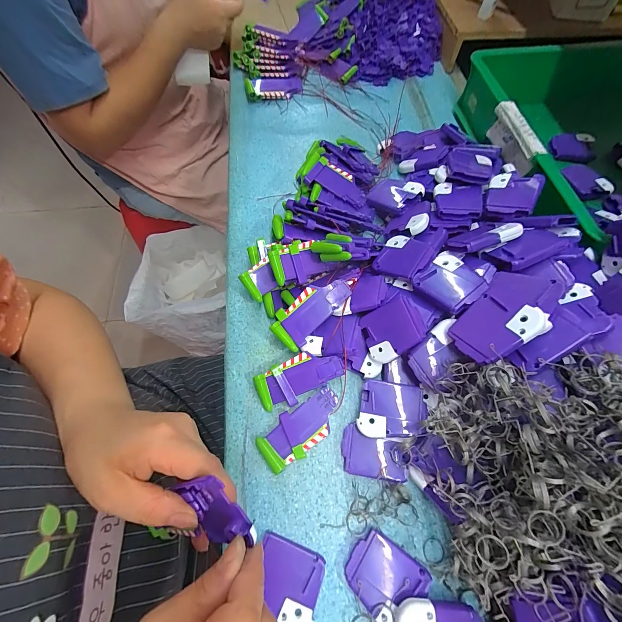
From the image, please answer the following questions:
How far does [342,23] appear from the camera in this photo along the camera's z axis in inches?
21.15

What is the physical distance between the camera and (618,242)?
0.911 feet

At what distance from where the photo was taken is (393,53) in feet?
1.680

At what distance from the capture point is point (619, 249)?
0.910 feet

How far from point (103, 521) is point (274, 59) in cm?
67.1

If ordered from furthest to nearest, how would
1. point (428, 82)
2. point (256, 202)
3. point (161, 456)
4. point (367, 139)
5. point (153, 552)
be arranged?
point (428, 82)
point (367, 139)
point (256, 202)
point (153, 552)
point (161, 456)

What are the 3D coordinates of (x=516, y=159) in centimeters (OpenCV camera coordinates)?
(26.8, -19.9, 38.8)

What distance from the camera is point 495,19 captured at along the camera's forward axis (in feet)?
1.685

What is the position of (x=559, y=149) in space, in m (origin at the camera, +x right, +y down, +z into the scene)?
(0.375, -0.244, 0.449)

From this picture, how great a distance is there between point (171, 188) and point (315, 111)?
363mm

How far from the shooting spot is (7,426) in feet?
0.637

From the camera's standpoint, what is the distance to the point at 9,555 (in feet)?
0.559

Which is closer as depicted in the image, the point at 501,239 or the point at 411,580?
the point at 411,580

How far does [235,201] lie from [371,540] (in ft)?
1.378

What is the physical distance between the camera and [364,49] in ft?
1.717

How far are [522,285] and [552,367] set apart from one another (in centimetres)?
7.3

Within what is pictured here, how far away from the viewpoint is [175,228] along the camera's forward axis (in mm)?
799

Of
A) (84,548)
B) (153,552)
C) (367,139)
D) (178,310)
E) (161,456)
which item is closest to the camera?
(161,456)

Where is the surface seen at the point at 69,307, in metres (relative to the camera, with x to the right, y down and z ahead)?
(-0.262, -0.003, 0.323)

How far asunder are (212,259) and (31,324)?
58.8 cm

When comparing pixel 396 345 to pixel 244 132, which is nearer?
pixel 396 345

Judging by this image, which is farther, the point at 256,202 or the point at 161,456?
the point at 256,202
